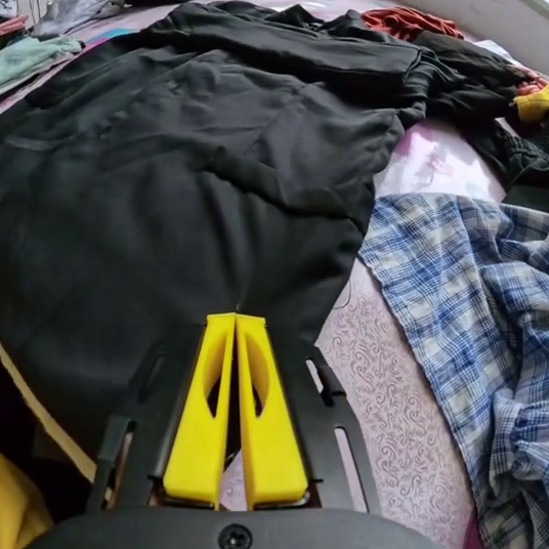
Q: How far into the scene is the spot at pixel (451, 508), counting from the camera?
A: Approx. 14.8 cm
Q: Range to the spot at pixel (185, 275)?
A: Approx. 20.6 cm
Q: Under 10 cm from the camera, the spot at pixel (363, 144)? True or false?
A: False
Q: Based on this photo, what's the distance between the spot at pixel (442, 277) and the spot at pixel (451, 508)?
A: Approx. 18.6 cm
